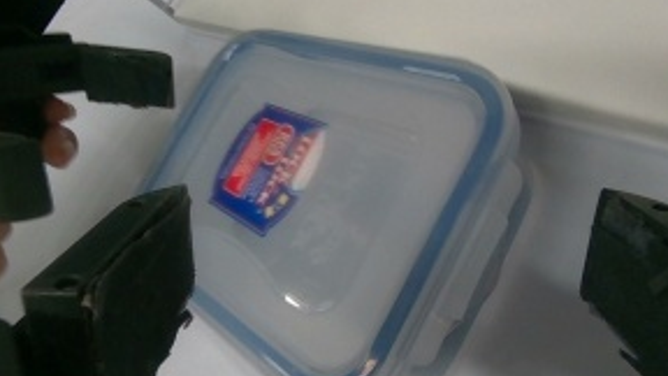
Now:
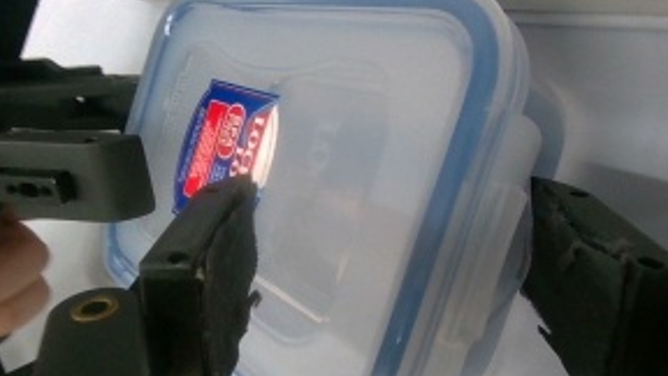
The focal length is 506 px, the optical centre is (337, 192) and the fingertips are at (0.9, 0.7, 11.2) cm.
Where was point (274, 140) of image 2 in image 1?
[318, 155]
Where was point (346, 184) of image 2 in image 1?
[377, 199]
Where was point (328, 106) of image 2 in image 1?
[371, 141]
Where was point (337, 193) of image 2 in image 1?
[368, 205]
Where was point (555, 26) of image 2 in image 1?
[532, 118]
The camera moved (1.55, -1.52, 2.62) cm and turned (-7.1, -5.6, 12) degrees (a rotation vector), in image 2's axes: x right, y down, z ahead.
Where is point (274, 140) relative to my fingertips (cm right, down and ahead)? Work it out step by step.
Same point in image 1: (318, 155)
Lens distortion: small
Without the rotation = (318, 155) rotated by (7.1, 5.6, -12) degrees = (353, 91)
Shift in x = 353 - 274 = 79 px
Pixels from centre = 353 - 337 = 16 px
Depth = (focal length * move right - pixels from centre * move ahead) / shift = (506 * 1.55 - 16 * 2.62) / 79 = (784.3 - 41.92) / 79 = 742.38 / 79 = 9.4 cm
Right of the camera = (x - centre x) * depth / focal length = (274 - 337) * 9.4 / 506 = -1.2 cm
Down from the camera = (y - centre y) * depth / focal length = (140 - 192) * 9.4 / 506 = -1.0 cm
From the fingertips = (right, down, depth) - fingertips = (-1.2, -1.0, 9.4) - (0.9, 0.7, 11.2) = (-2.1, -1.7, -1.8) cm
Between the fingers? no
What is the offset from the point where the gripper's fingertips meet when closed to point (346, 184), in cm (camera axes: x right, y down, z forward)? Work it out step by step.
Same point in image 1: (377, 199)
Lens distortion: small
Without the rotation = (377, 199) rotated by (7.1, 5.6, -12) degrees = (421, 122)
Shift in x = 421 - 346 = 75 px
Pixels from centre = 421 - 337 = 84 px
Depth = (focal length * move right - pixels from centre * move ahead) / shift = (506 * 1.55 - 84 * 2.62) / 75 = (784.3 - 220.08) / 75 = 564.22 / 75 = 7.5 cm
Right of the camera = (x - centre x) * depth / focal length = (346 - 337) * 7.5 / 506 = 0.1 cm
Down from the camera = (y - centre y) * depth / focal length = (184 - 192) * 7.5 / 506 = -0.1 cm
From the fingertips = (right, down, depth) - fingertips = (0.1, -0.1, 7.5) - (0.9, 0.7, 11.2) = (-0.8, -0.8, -3.7) cm
Between the fingers? no
